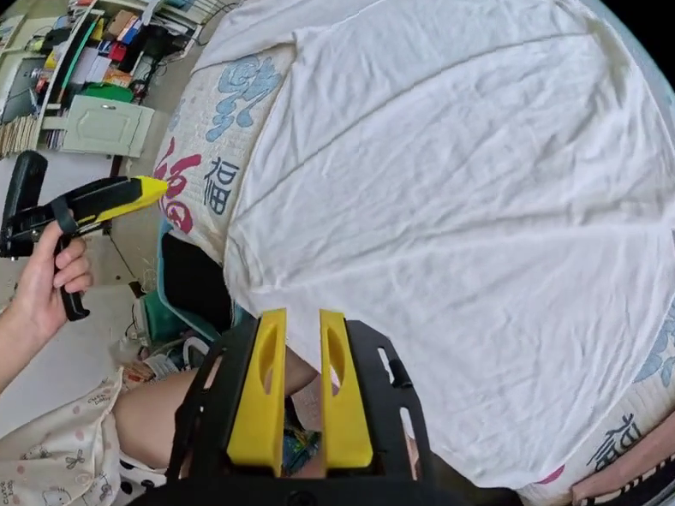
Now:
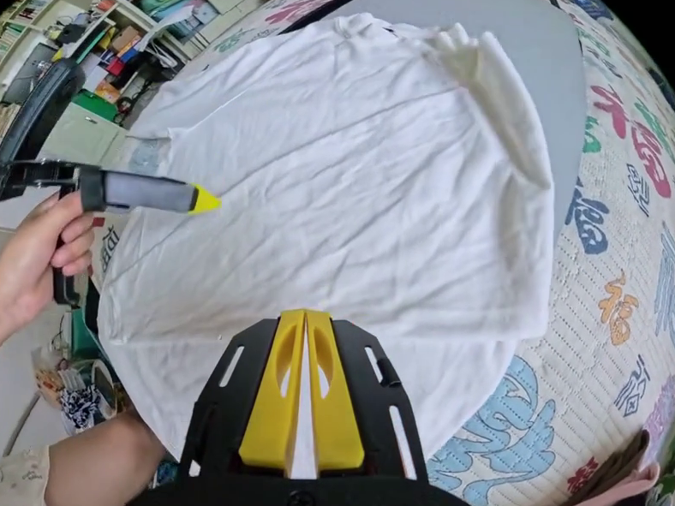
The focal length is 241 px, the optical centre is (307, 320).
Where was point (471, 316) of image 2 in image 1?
out of view
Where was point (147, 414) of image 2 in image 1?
hidden
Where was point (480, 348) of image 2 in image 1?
out of view
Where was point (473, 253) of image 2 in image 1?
out of view
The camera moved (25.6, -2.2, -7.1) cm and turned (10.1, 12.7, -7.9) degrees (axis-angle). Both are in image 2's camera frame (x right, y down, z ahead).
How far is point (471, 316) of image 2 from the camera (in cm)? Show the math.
Same point in image 1: out of view, so can't triangulate
Depth ≈ 18.7 cm
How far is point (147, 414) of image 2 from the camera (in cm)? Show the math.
Same point in image 1: hidden, so can't triangulate
Depth ≈ 34.1 cm
